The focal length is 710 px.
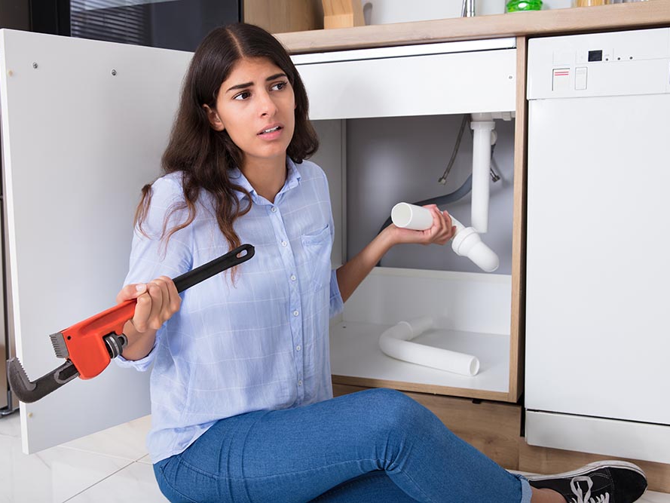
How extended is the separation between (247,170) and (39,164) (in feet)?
1.02

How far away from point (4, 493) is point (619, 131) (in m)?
1.27

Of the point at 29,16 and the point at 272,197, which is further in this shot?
the point at 29,16

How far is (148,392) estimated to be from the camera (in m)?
1.31

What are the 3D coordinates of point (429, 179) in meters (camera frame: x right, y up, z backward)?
(0.26, 0.19, -1.93)

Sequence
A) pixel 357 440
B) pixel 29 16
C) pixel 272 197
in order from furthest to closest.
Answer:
pixel 29 16 → pixel 272 197 → pixel 357 440

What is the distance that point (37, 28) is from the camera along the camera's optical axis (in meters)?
1.76

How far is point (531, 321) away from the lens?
1.30 metres

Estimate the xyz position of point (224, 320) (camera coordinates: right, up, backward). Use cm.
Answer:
(-16, -10, -106)

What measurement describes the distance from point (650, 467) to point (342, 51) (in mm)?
965

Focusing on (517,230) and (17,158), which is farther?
(517,230)

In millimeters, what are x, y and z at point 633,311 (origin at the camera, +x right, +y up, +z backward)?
(515, -104, -1240)

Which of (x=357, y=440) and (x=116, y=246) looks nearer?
(x=357, y=440)

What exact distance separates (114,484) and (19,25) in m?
1.09

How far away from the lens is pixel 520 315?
1.32 metres

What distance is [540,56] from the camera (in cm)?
125

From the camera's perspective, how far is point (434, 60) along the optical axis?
132 cm

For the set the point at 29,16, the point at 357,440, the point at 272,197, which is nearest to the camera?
the point at 357,440

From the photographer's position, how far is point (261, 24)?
5.33 feet

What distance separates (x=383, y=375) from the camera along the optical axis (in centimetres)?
149

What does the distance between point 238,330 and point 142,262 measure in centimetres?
18

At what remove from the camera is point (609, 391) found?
4.17ft

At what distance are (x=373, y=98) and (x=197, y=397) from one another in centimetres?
67
